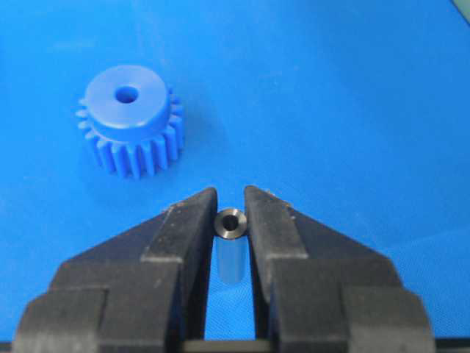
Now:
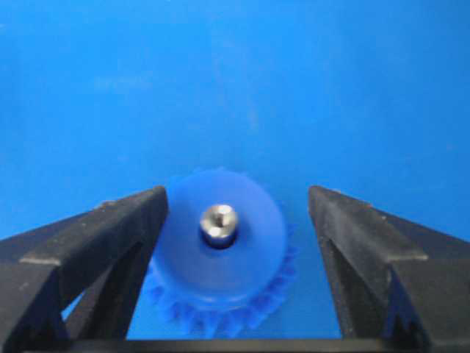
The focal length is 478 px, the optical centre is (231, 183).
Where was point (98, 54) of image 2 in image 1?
[54, 34]
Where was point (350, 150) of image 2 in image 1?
[223, 75]
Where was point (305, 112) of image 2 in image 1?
[193, 57]
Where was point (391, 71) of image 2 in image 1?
[251, 30]
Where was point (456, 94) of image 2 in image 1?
[294, 39]
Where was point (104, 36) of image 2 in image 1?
[58, 23]
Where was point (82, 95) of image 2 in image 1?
[45, 57]
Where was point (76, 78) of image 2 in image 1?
[41, 48]
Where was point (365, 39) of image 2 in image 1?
[234, 13]
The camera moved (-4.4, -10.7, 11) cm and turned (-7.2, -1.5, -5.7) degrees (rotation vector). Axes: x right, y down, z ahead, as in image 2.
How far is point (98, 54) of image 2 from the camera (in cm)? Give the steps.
Same point in image 1: (54, 34)
Lens distortion: small
With the camera's turn undone = (54, 34) rotated by (7.2, 1.5, 5.7) degrees = (79, -51)
Disparity in y = -51 − 54 = -105 px
Pixels from centre = -51 − 183 = -234 px
Depth = (focal length × move down − pixels from centre × move ahead) ÷ disparity = (478 × (-10.7) − (-234) × 11) ÷ (-105) = (-5114.6 − (-2574)) ÷ (-105) = -2540.6 ÷ (-105) = 24.2 cm
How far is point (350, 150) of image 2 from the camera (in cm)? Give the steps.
Same point in image 1: (223, 75)
Lens distortion: small
With the camera's turn undone = (223, 75) rotated by (7.2, 1.5, 5.7) degrees = (250, 10)
Disparity in y = 10 − 150 = -140 px
Pixels from centre = 10 − 183 = -173 px
Depth = (focal length × move down − pixels from centre × move ahead) ÷ disparity = (478 × (-10.7) − (-173) × 11) ÷ (-140) = (-5114.6 − (-1903)) ÷ (-140) = -3211.6 ÷ (-140) = 22.9 cm
